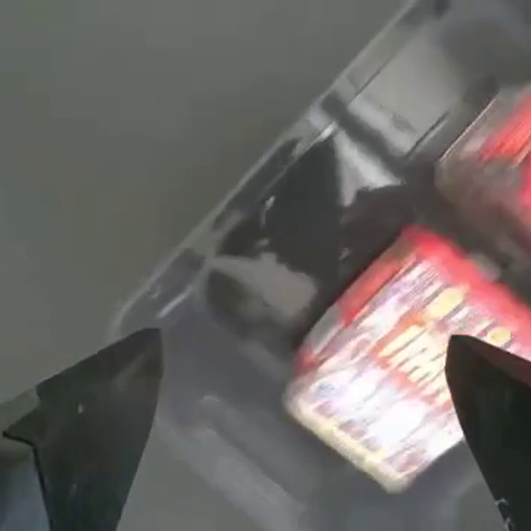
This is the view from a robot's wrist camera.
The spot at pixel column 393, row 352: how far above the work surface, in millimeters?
49 mm.
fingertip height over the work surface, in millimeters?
111 mm.
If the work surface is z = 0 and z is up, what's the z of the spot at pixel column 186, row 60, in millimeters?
0 mm.
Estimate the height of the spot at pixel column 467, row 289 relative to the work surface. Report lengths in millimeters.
49 mm.
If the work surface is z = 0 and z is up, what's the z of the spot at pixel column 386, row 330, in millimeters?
47 mm.
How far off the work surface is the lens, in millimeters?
213 mm.
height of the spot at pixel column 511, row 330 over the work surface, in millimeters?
50 mm.
